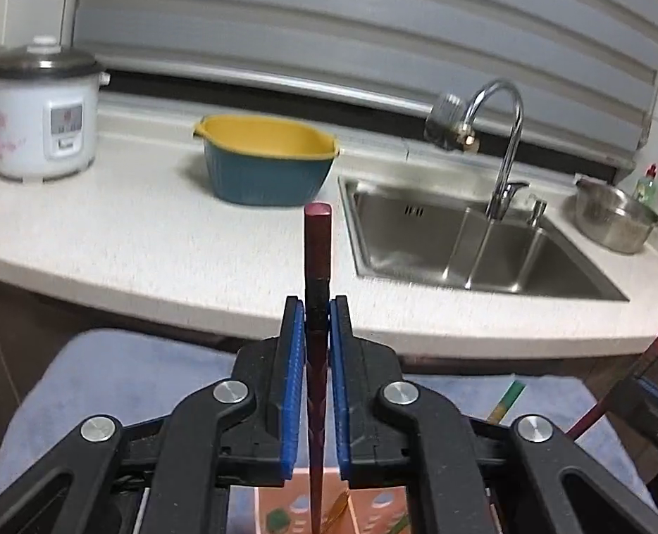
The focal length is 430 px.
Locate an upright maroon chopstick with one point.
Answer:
(317,274)

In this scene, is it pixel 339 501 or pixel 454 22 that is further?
pixel 454 22

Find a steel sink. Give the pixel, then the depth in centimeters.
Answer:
(463,238), 104.5 centimeters

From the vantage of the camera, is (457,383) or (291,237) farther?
(291,237)

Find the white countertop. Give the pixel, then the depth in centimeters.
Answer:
(118,245), 56.8 centimeters

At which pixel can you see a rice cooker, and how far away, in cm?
(44, 119), 58.3 cm

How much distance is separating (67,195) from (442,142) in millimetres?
694

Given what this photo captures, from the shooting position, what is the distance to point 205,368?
49.3cm

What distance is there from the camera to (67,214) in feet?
1.954

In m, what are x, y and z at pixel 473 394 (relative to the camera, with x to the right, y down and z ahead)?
(0.187, 0.171, 0.530)

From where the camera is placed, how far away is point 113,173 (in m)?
0.758

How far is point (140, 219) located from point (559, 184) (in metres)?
1.110

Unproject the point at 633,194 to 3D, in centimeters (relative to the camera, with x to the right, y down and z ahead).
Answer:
(92.5, -17.7, 106.5)

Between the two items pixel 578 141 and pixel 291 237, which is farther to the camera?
pixel 578 141

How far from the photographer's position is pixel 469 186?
106.5 centimetres

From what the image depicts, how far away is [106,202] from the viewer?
65.9cm

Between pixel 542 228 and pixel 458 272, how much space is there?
0.246 metres

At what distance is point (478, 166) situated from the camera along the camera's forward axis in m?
1.087

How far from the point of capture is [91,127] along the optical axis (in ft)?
2.270

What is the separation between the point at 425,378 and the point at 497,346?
11.9 centimetres

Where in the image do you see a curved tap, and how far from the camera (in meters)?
(516, 139), 0.882 meters

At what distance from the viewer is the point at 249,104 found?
1004mm
